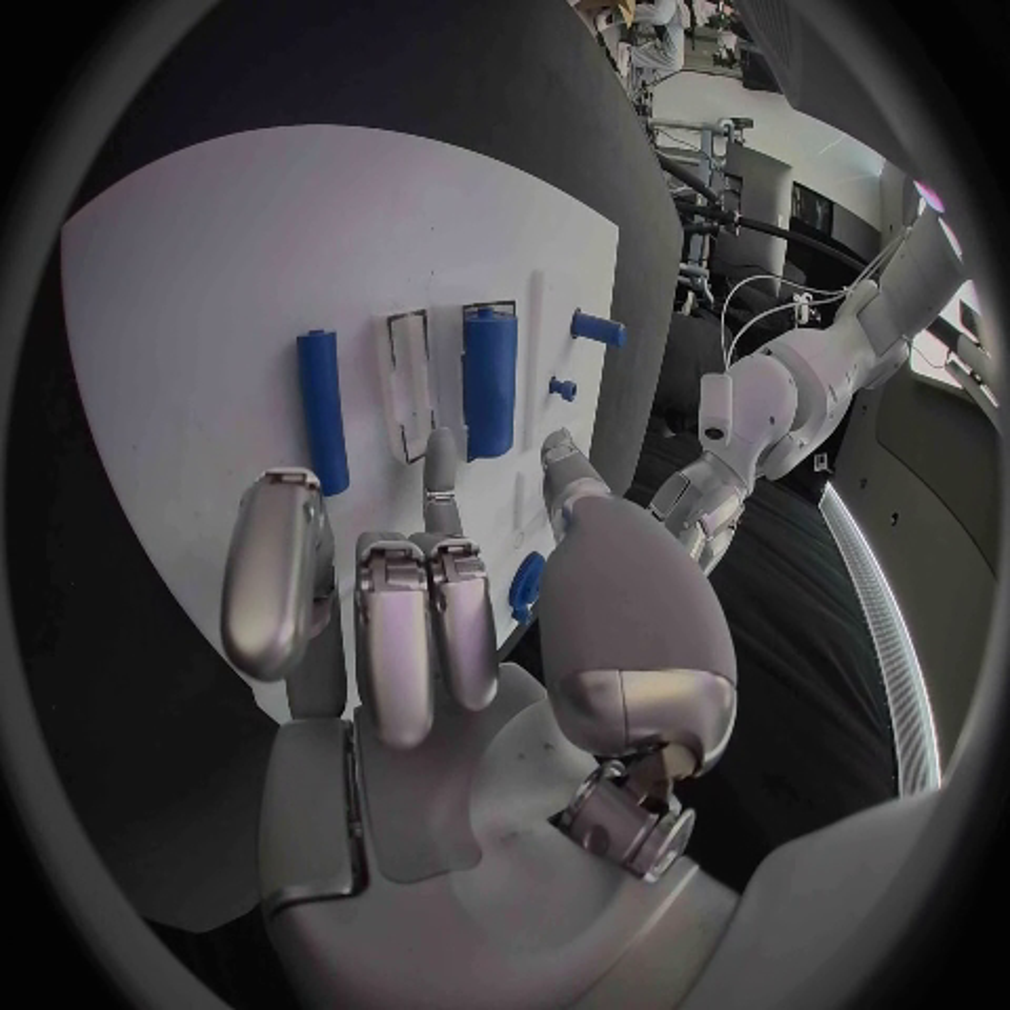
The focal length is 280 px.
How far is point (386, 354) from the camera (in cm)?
10.5
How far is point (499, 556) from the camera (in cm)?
25.6
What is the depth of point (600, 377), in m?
0.32
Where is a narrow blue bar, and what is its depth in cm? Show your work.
Location: (320, 407)
Edge pixels: (314, 330), (330, 496)
Size in pixels = √((330 − 314)² + (496 − 330)²) = 167 px
Actual size ≈ 5.0 cm
Distance from the camera = focal length × actual size ÷ size in pixels = 280 × 5.0 ÷ 167 = 8.4 cm
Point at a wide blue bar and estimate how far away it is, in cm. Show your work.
Location: (489, 379)
Edge pixels: (463, 380), (514, 380)
Size in pixels = 514 − 463 = 51 px
Actual size ≈ 2.5 cm
Distance from the camera = focal length × actual size ÷ size in pixels = 280 × 2.5 ÷ 51 = 13.7 cm
